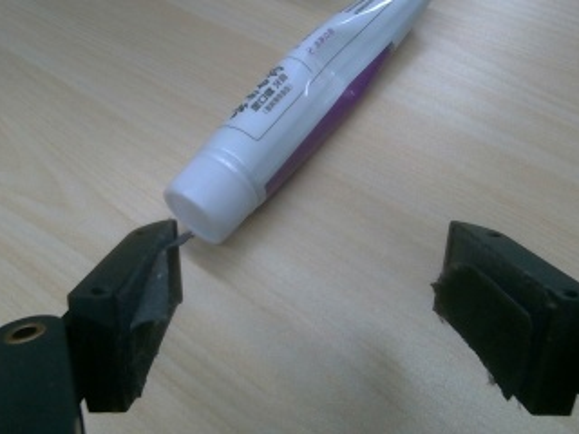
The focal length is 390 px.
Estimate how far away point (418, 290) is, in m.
0.139
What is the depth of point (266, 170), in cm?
13.6
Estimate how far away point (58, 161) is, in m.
0.168
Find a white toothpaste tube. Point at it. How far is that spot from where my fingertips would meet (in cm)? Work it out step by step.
Where the fingertips would meet: at (305, 239), depth ≈ 11.2 cm
White toothpaste tube: at (290, 113), depth ≈ 14.5 cm
Forward = object depth - fingertip depth = 14.5 - 11.2 = 3.3 cm
Right of the fingertips ≈ -0.3 cm
Down from the fingertips ≈ -4.5 cm
Straight-line distance = √(forward² + right² + down²) = √(3.3² + (-0.3)² + (-4.5)²) = 5.6 cm
